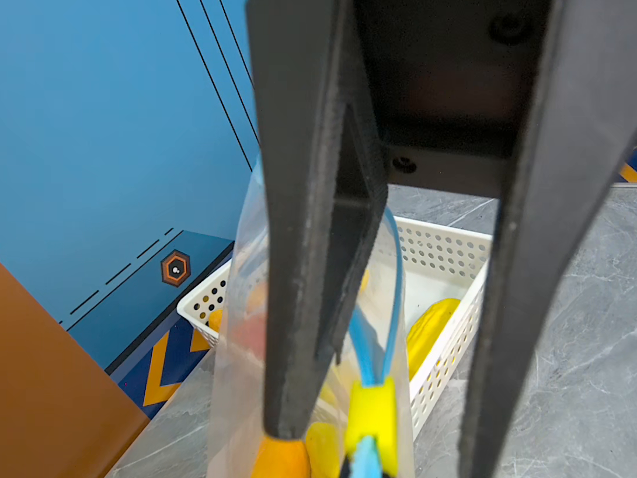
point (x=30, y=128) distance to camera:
429 millimeters.
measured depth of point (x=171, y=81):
541 millimeters.
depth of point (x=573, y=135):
58 millimeters.
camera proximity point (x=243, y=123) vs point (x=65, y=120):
Point (x=65, y=120).
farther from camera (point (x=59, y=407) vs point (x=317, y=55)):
Point (x=59, y=407).
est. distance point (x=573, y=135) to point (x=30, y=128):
496 millimeters.
